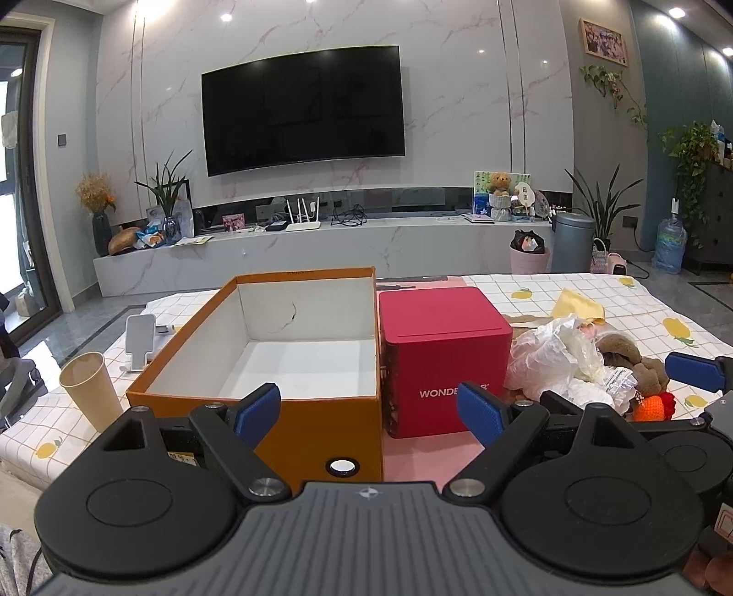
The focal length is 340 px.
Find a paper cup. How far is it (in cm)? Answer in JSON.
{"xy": [90, 390], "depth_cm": 28.7}
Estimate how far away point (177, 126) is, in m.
1.745
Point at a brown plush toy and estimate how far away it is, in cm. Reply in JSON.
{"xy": [623, 349], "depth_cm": 31.6}
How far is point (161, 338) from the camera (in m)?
0.523
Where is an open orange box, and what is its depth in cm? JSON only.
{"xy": [321, 408], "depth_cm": 22.2}
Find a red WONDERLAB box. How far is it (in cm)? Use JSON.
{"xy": [445, 349], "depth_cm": 28.9}
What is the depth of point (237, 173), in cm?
190.2
